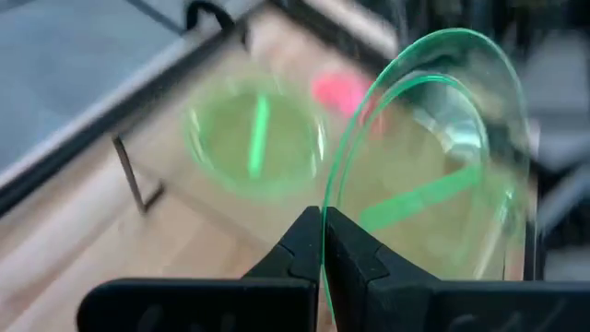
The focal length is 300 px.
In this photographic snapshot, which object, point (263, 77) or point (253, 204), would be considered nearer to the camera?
point (253, 204)

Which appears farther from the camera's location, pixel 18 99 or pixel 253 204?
pixel 18 99

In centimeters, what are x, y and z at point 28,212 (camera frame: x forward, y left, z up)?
(34.5, 31.4, -5.2)

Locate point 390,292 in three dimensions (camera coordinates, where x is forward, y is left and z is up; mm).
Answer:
(51, -16, -21)

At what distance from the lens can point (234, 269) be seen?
39.3 centimetres

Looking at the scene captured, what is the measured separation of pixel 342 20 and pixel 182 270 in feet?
2.037

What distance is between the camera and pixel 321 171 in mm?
317

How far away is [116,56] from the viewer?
142.3cm

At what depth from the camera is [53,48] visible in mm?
1343

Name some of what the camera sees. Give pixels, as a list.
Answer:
- translucent neon-green plastic plate [433,184]

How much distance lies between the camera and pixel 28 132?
1157mm

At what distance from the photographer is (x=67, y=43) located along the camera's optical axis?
137.3 centimetres

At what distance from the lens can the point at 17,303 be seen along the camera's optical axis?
0.312 m

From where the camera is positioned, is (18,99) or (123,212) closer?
(123,212)

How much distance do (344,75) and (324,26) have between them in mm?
131

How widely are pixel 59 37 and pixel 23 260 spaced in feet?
4.911

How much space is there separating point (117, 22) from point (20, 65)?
47.4 centimetres

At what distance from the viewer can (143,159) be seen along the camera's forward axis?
0.882ft
